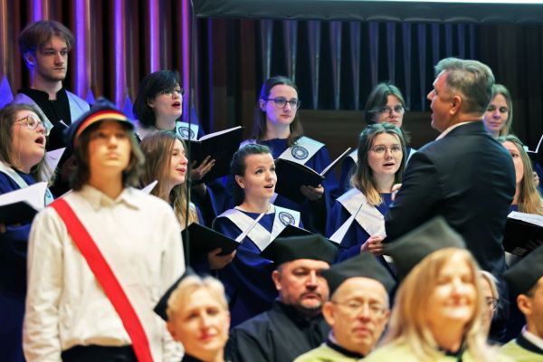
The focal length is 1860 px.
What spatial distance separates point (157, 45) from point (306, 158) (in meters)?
2.22

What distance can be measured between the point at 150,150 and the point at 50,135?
0.77 meters

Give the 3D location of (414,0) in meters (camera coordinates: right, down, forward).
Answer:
(0.86, -1.09, 11.17)

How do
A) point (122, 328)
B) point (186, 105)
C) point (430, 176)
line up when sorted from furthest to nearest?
1. point (186, 105)
2. point (430, 176)
3. point (122, 328)

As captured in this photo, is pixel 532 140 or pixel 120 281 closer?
pixel 120 281

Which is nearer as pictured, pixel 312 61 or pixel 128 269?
pixel 128 269

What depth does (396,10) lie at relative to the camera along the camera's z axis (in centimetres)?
1118

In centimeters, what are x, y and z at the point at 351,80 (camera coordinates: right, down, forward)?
(68, -84, 1569)

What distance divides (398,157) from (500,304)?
115 inches

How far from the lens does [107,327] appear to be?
6.90m

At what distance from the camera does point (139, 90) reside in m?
12.0

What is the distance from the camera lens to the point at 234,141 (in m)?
11.1

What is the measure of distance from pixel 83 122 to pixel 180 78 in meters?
7.16

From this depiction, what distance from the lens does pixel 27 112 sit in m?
9.79

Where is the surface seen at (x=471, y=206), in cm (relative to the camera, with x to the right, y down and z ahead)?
(91, 12, 841)

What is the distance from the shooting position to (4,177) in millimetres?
9305

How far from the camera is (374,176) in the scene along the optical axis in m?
11.6

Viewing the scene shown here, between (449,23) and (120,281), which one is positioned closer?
(120,281)

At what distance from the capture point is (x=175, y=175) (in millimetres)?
10132

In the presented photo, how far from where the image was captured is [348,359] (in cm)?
734

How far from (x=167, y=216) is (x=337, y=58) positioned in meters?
8.37

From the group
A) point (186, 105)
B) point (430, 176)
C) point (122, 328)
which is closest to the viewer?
point (122, 328)

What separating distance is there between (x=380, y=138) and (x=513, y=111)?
181 inches
